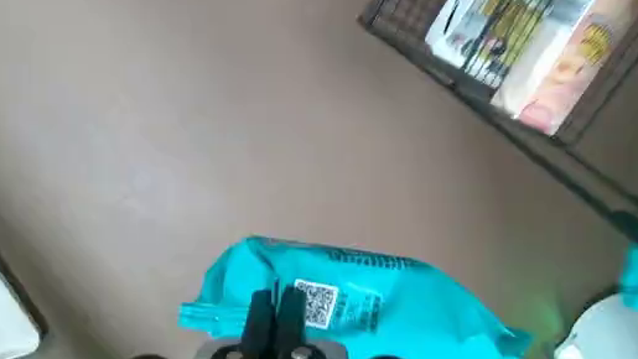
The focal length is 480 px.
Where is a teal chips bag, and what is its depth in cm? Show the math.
Pixel: (380, 301)
Edges: (201, 280), (529, 335)
Size in pixels = sqrt((529 - 201)**2 + (335 - 280)**2) = 333 px
True size ~ 11.5 cm
Depth = focal length * true size / size in pixels = 480 * 11.5 / 333 = 16.6 cm
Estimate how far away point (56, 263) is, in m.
0.637
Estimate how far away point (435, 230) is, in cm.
60.9
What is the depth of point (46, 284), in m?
0.649
